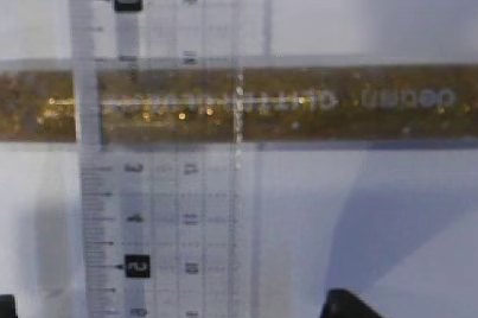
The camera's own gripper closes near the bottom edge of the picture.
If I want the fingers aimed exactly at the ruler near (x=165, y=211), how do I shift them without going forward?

Left 0.0 centimetres, up 2.2 centimetres.

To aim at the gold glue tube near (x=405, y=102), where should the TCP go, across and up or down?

Right 4.3 centimetres, up 4.3 centimetres.

